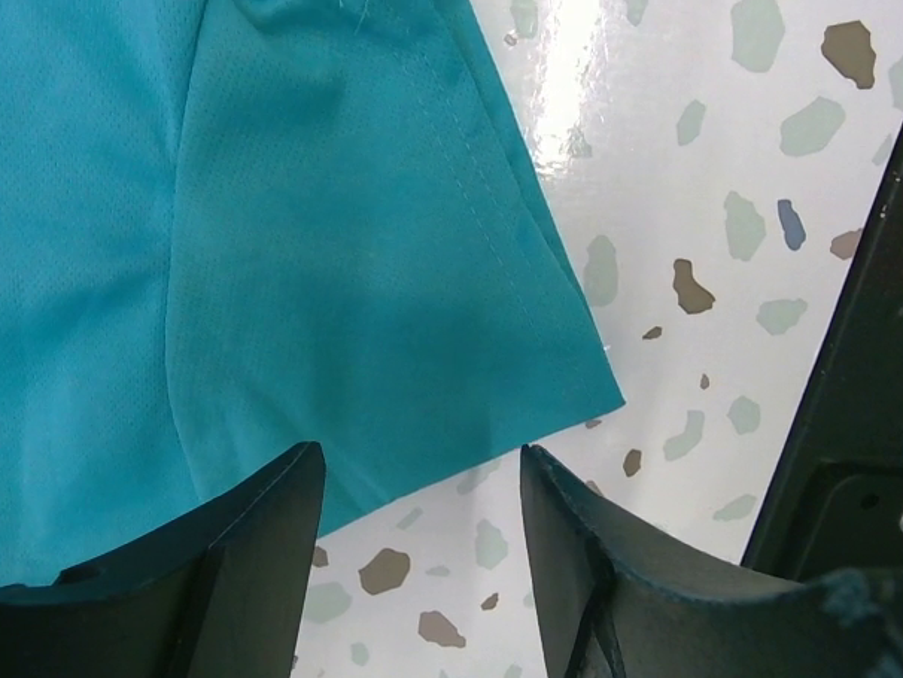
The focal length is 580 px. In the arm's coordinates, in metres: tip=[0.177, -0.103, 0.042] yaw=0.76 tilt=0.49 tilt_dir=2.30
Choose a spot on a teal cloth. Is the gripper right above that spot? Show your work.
Teal cloth: at (261, 230)
Where the gripper would land: (422, 402)
Gap right in the image ≈ -0.044 m
Gap up in the image ≈ 0.053 m
Image right, in the arm's axes = (cos(yaw), sin(yaw)) = (cos(0.76), sin(0.76)) = (0.725, 0.689)
Image up, in the arm's axes = (-sin(yaw), cos(yaw)) = (-0.689, 0.725)
Move = gap right × image right + gap up × image up = -0.044 × (0.725, 0.689) + 0.053 × (-0.689, 0.725) = (-0.068, 0.008) m
Goal = tip + move = (0.177, -0.103) + (-0.068, 0.008) = (0.109, -0.095) m
Distance to move = √((-0.068)² + 0.008²) = 0.068 m
Lined up (within 0.02 m)? 0.068 ≥ 0.02, so no
